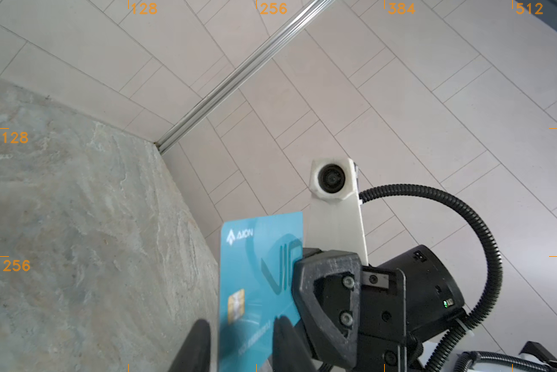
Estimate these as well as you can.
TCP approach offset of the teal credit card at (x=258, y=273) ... 22 millimeters
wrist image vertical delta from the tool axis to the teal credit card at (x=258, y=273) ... 3 millimeters up
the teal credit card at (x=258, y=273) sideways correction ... 8 millimeters to the right
